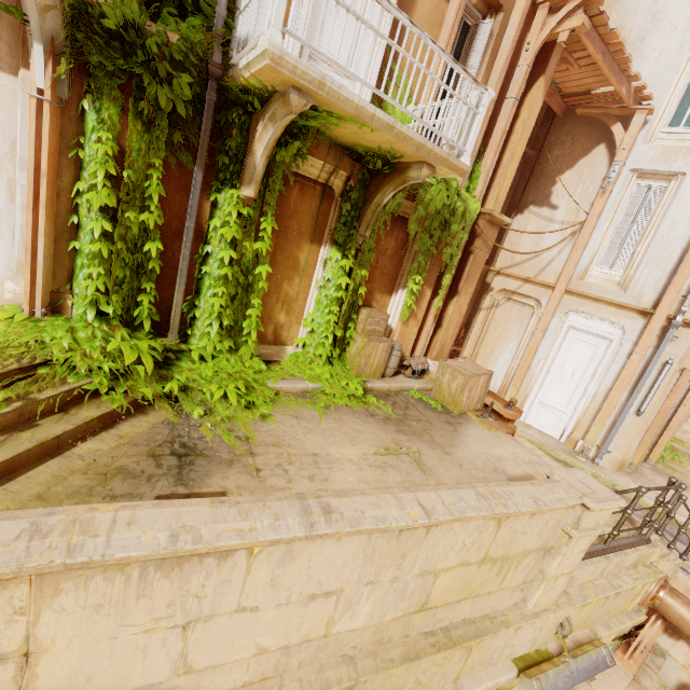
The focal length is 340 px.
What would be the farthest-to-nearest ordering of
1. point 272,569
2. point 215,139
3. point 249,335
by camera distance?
point 249,335, point 215,139, point 272,569

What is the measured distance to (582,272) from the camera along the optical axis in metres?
10.6

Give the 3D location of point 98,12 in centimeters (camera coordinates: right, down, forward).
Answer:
(-273, -368, 382)

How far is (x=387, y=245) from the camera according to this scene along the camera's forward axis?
7.82 m

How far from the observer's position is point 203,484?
148 inches

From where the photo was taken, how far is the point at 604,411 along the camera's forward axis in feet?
32.7

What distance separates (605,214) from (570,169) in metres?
1.78

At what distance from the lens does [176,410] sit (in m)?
4.90

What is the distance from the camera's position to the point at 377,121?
181 inches

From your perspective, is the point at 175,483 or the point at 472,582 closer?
the point at 472,582

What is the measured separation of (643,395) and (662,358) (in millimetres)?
1098

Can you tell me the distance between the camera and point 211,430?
4.69 m

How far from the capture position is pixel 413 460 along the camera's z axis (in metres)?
5.43

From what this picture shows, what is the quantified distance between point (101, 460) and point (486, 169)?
9.16m

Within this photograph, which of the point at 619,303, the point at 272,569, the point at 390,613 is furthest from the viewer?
the point at 619,303

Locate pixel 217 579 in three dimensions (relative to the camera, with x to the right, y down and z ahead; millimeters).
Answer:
(-751, 1379, 2029)

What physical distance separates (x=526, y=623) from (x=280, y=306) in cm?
598

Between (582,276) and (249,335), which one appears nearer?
(249,335)

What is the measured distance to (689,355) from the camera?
29.7ft

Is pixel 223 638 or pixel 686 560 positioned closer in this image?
pixel 223 638

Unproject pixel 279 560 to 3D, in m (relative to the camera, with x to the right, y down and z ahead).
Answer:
(-0.41, 1.35, 2.17)

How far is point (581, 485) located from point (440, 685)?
2548 millimetres

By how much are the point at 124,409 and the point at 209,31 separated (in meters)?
5.14
